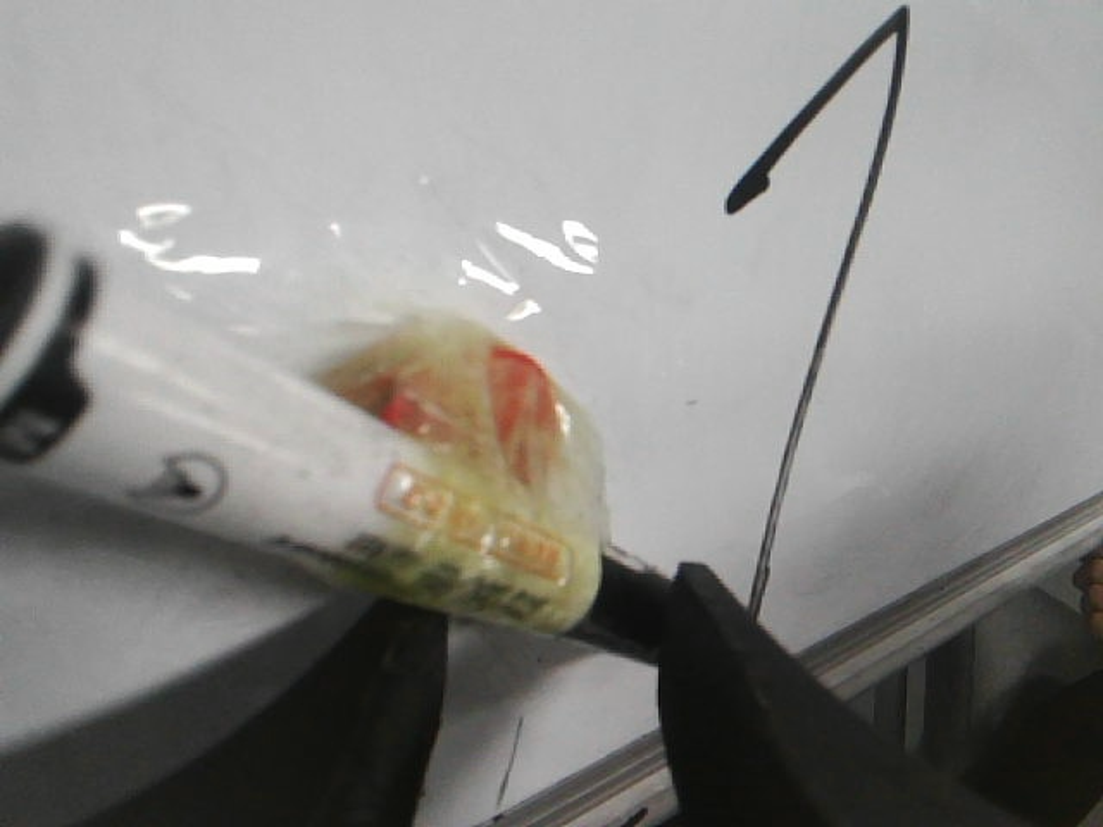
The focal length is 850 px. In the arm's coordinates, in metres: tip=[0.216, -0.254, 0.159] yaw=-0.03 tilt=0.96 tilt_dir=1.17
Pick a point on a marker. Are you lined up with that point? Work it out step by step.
Marker: pixel (311, 472)
Where the gripper would land, going straight down: (549, 620)
Error right in the picture ≈ -0.043 m
Error up in the picture ≈ 0.000 m
Picture right, in the arm's axes = (cos(yaw), sin(yaw)) = (cos(-0.03), sin(-0.03)) = (1.000, -0.030)
Picture up, in the arm's axes = (-sin(yaw), cos(yaw)) = (0.030, 1.000)
Move = error right * picture right + error up * picture up = -0.043 * (1.000, -0.030) + 0.000 * (0.030, 1.000) = (-0.043, 0.001) m
Goal = tip + move = (0.216, -0.254) + (-0.043, 0.001) = (0.173, -0.253) m
Distance to move = sqrt((-0.043)^2 + 0.001^2) = 0.043 m
Lined up (within 0.02 m)? 0.043 >= 0.02, so no
